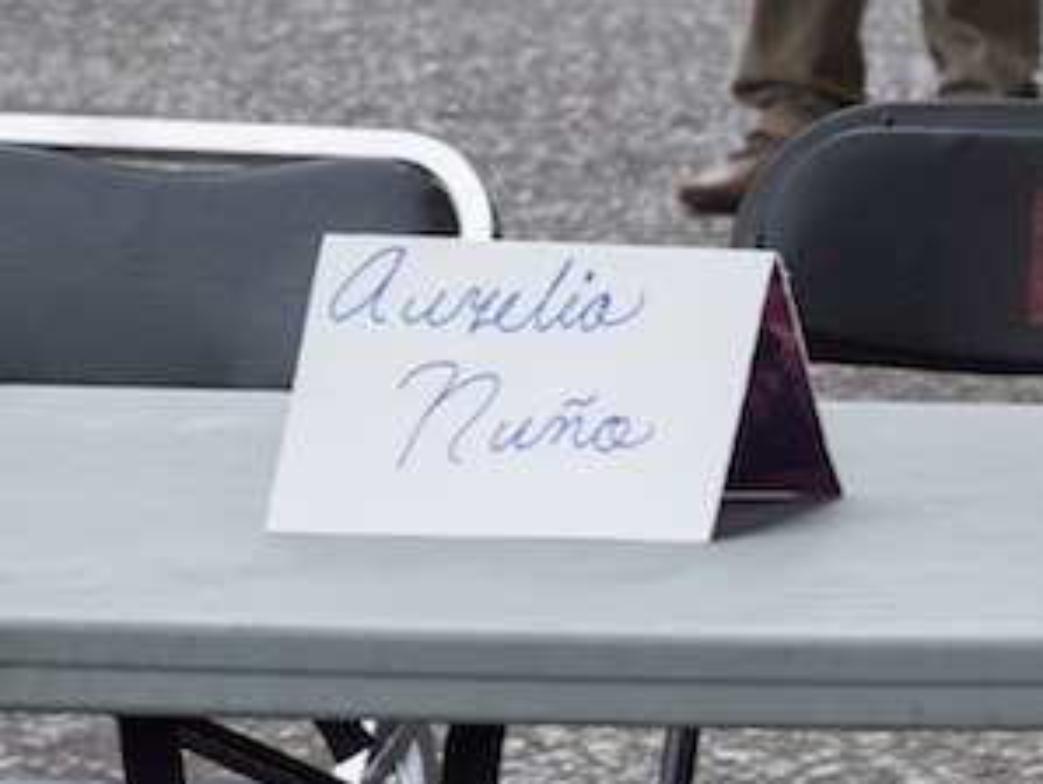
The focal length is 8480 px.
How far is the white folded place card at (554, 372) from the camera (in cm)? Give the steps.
Endpoints: (272, 476), (842, 490)
Physical size ≈ 29.7 cm
Apparent size = √((842 - 272)² + (490 - 476)²) = 570 px
Distance = focal length × physical size / apparent size = 8480 × 29.7 / 570 = 441.9 cm
